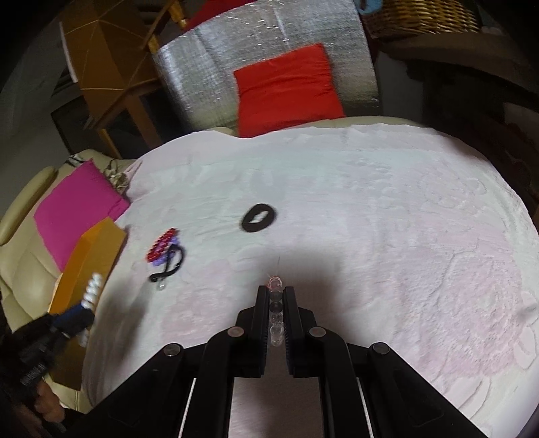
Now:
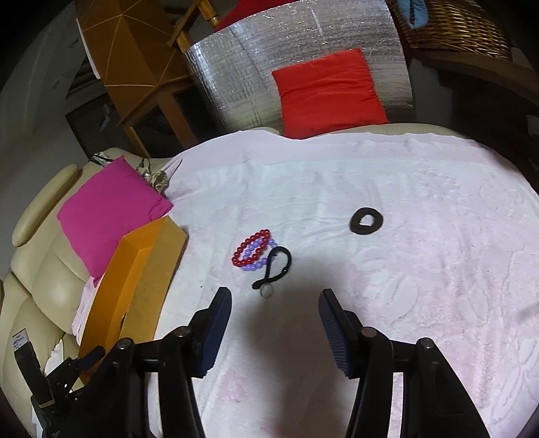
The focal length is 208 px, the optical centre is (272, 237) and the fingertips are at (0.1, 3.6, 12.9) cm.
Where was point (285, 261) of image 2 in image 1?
[178, 258]
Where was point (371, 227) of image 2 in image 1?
[259, 224]
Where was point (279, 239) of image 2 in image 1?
[181, 237]
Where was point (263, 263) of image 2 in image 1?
[164, 259]
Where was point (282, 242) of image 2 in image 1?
[182, 240]
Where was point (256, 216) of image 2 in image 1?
[175, 216]
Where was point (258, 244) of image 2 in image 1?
[164, 242]
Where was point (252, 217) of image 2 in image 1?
[172, 217]
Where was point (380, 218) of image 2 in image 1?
[273, 214]
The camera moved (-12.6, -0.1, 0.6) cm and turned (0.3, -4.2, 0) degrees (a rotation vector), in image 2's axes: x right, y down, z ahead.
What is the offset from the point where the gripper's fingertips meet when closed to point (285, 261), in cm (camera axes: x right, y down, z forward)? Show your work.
Match in image 1: (178, 258)
Lens distortion: too large to triangulate
Depth ≈ 27.0 cm
Right of the camera = (x - centre x) × depth / focal length = (285 - 272) × 27.0 / 208 = 1.7 cm
Down from the camera = (y - centre y) × depth / focal length = (261 - 237) × 27.0 / 208 = 3.1 cm
From the fingertips = (right, down, depth) - fingertips = (1.7, 3.1, 27.0) - (0.1, 3.6, 12.9) = (1.6, -0.5, 14.1) cm
Between the fingers? no
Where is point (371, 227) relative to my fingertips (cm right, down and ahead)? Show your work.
Match in image 1: (259, 224)
Lens distortion: too large to triangulate
Depth ≈ 24.9 cm
Right of the camera ≈ 12.9 cm
Down from the camera ≈ -1.3 cm
From the fingertips = (right, down, depth) - fingertips = (12.9, -1.3, 24.9) - (0.1, 3.6, 12.9) = (12.8, -4.9, 12.0) cm
Between the fingers? no
